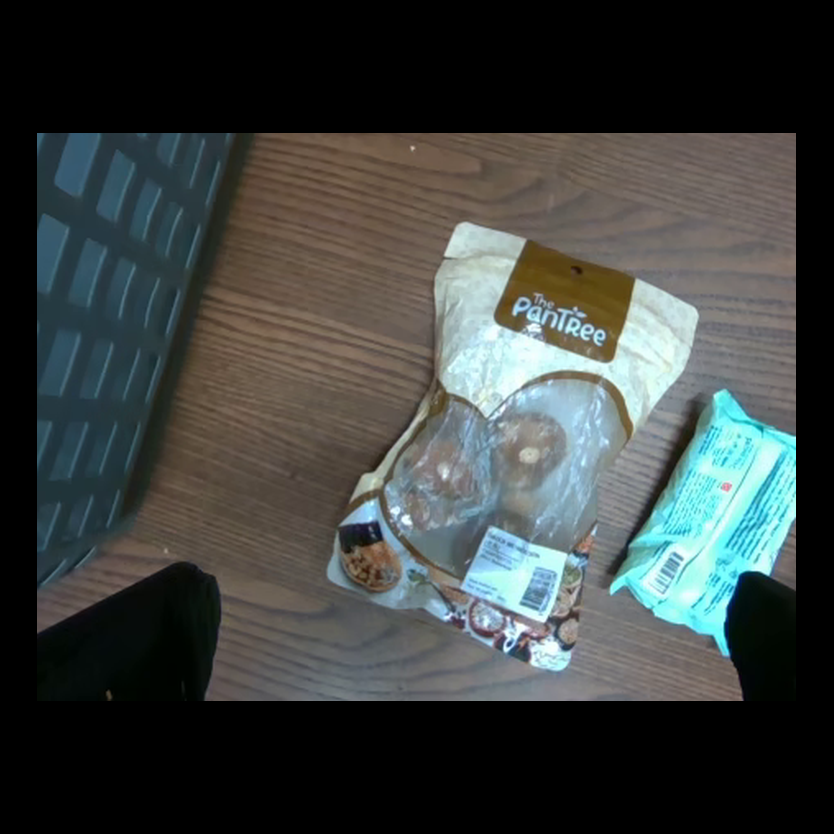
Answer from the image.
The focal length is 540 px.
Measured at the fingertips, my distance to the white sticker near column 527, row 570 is 7.6 inches.
